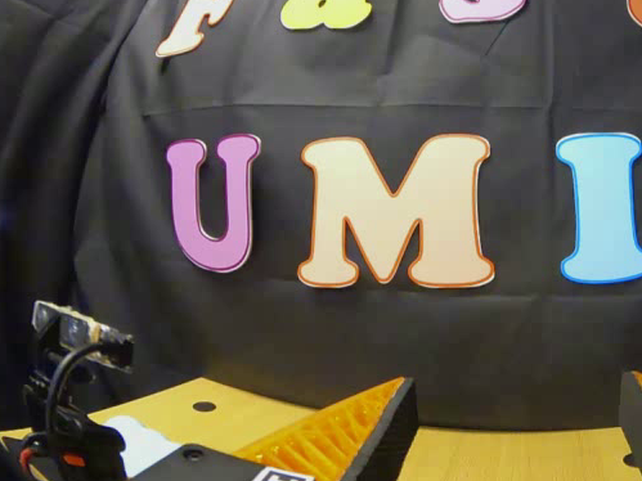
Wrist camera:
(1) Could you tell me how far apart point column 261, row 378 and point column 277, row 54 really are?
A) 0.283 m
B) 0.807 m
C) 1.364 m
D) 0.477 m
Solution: B
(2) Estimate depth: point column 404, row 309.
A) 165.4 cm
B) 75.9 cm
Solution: B
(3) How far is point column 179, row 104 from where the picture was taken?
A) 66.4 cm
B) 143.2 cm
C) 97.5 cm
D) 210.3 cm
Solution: C
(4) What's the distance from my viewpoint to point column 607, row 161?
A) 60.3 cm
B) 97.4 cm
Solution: A
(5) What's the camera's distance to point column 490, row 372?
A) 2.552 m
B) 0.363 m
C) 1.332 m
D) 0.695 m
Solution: D
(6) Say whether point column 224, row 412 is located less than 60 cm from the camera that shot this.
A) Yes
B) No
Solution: B
